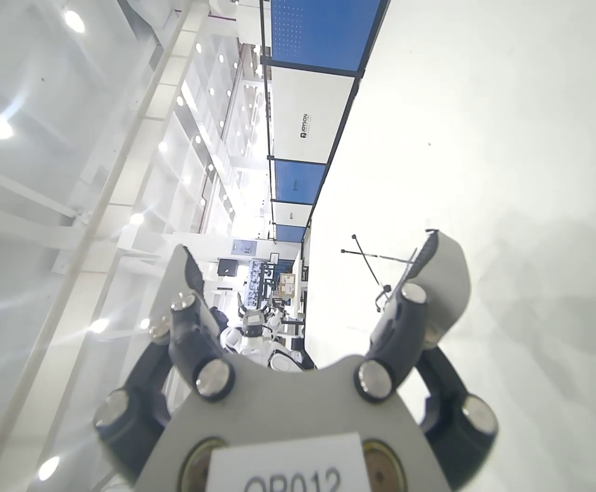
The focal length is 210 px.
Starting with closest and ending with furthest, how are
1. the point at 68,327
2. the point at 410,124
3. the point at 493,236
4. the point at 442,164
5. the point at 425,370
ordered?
the point at 425,370
the point at 493,236
the point at 442,164
the point at 410,124
the point at 68,327

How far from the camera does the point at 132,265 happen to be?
341.4 centimetres

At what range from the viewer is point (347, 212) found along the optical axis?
1.402 feet

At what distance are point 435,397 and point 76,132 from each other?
4.385m

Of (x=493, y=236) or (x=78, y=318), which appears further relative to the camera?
(x=78, y=318)

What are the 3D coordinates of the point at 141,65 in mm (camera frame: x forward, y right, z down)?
(3566, -2959, -2841)

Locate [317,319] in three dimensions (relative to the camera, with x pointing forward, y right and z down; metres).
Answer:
(0.651, 0.013, 0.280)

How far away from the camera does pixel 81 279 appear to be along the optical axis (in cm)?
269.1

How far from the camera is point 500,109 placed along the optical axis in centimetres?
12.5

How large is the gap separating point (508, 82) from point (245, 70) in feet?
22.457

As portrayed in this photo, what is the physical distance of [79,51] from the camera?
104.49 inches

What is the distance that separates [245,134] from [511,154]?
6.359 m

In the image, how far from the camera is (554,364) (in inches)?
3.48

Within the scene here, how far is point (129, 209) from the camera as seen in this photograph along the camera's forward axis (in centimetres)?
304.5

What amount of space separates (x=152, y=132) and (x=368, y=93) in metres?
4.360

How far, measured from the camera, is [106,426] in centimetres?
5.7

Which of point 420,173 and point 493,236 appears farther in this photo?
point 420,173

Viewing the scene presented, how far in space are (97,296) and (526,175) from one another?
3974mm

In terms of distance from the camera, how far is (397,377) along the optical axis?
0.061 m

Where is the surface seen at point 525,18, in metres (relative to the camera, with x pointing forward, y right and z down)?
(0.114, 0.119, -0.118)

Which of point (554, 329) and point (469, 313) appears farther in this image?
point (469, 313)

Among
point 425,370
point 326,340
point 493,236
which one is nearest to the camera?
point 425,370

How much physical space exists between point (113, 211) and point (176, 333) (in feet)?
13.464
